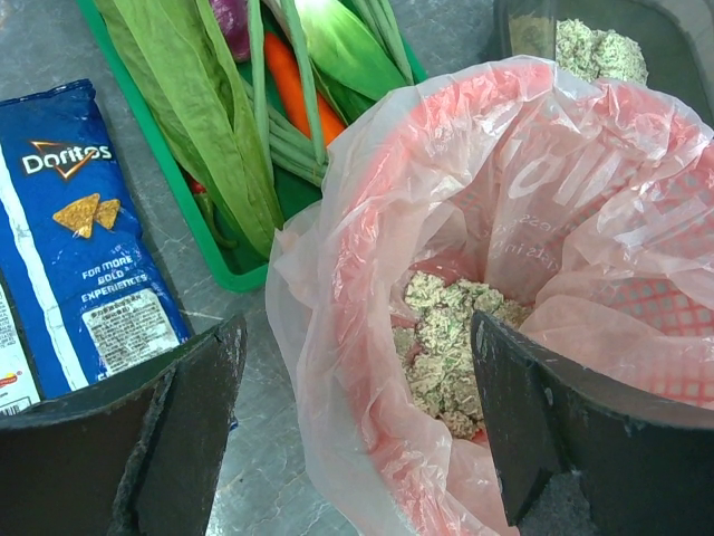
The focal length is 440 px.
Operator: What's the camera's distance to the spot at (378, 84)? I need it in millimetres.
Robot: 356 mm
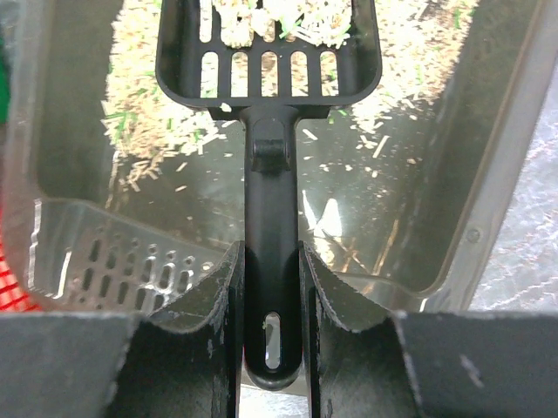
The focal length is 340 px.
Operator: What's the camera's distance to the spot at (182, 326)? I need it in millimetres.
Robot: 68 mm
